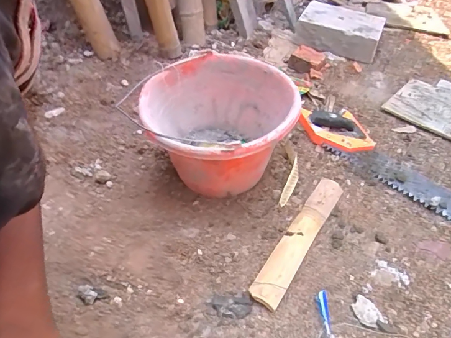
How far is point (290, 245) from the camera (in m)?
0.573
